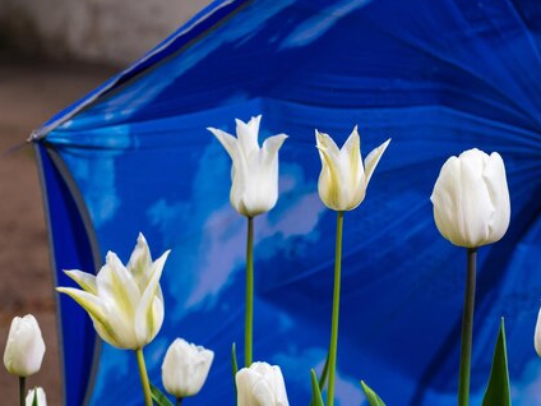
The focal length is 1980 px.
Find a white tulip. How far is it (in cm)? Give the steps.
Pixel: (123, 298)
Edge pixels: (119, 347), (140, 234)
Span in the image = √((140 - 119)² + (347 - 234)²) = 115 px
Real span ≈ 7.1 cm
Distance = focal length · real span / span in the image = 1980 · 7.1 / 115 = 122.2 cm
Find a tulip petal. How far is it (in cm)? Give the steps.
Pixel: (148, 304)
Edge pixels: (143, 340), (166, 250)
Span in the image = √((166 - 143)² + (340 - 250)²) = 93 px
Real span ≈ 5.7 cm
Distance = focal length · real span / span in the image = 1980 · 5.7 / 93 = 121.4 cm
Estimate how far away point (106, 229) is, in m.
1.80
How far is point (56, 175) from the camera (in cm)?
173.8
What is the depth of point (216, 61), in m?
1.75
